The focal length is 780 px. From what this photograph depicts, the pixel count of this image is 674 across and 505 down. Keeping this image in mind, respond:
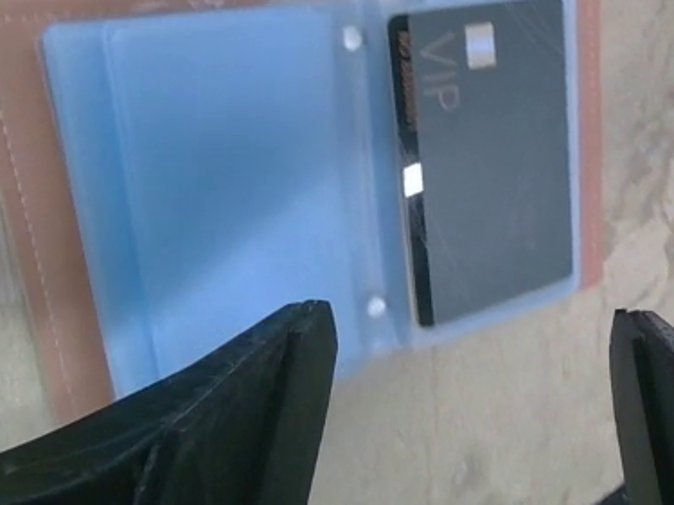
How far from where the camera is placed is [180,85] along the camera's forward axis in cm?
16.8

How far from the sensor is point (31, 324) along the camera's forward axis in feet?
0.615

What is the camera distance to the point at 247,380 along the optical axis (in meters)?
0.108

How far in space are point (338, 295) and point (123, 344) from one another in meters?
0.052

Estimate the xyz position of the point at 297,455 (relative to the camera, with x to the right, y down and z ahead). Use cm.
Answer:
(-0.5, 3.2, 13.1)

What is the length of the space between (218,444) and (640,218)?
8.01 inches

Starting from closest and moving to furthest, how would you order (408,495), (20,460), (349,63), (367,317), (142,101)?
(20,460) → (142,101) → (349,63) → (367,317) → (408,495)

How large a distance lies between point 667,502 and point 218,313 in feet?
0.376

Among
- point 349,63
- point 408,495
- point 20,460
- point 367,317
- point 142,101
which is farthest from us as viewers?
point 408,495

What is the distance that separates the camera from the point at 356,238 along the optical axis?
20.1 centimetres

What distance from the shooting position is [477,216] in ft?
0.699

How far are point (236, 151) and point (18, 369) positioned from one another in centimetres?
6.7

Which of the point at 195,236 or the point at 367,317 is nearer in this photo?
the point at 195,236

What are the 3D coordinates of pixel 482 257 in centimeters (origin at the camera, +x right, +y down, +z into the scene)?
(4.1, 0.2, 21.8)

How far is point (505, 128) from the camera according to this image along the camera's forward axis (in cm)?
20.8

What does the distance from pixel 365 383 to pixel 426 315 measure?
2.9 centimetres

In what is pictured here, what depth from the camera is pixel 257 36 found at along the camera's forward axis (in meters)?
0.173

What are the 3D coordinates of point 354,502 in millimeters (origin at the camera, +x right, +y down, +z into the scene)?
(7, 74, 241)

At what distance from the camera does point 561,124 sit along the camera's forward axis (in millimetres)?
216

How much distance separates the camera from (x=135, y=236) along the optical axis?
173mm

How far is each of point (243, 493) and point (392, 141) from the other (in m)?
0.112

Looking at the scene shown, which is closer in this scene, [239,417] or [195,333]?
[239,417]

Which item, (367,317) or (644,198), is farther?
(644,198)
